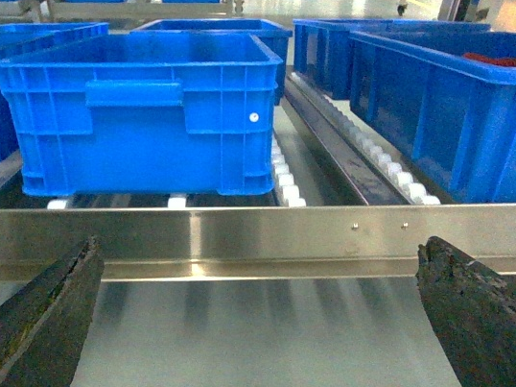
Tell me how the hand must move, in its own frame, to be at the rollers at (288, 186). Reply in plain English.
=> Shift 7.6 centimetres right, 21.4 centimetres down and 35.5 centimetres forward.
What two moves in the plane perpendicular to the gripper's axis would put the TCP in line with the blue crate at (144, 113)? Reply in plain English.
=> You'd move 9.9 centimetres left and 9.7 centimetres down.
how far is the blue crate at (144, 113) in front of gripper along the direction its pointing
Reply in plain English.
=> Close to 32.4 centimetres.
